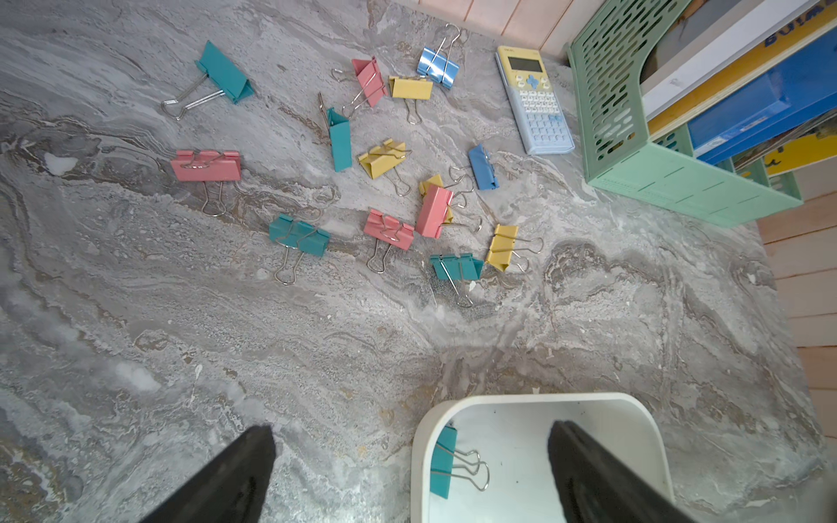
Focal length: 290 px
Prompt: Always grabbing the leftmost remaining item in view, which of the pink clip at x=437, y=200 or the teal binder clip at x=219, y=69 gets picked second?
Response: The pink clip

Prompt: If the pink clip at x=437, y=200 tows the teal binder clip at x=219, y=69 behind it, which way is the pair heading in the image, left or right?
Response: Right

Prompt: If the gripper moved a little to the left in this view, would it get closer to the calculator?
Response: No

